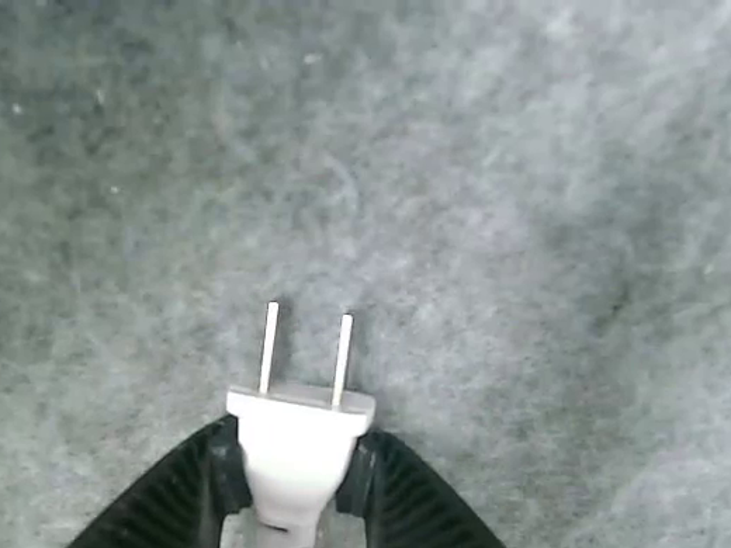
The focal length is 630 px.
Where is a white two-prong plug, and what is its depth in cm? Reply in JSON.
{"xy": [298, 432], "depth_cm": 11.2}
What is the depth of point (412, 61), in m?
0.094
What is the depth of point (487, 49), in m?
0.094
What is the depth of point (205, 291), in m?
0.108
